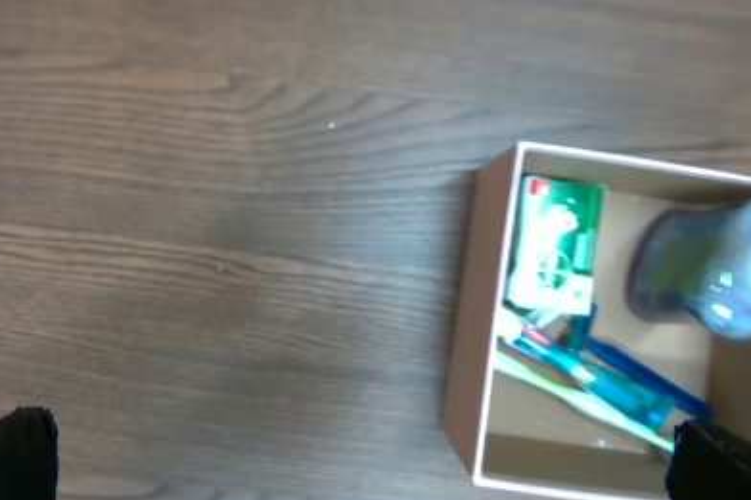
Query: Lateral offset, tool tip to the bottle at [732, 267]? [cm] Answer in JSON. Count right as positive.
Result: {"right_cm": 19.4}
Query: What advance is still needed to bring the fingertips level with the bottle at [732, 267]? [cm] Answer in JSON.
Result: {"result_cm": 21.7}
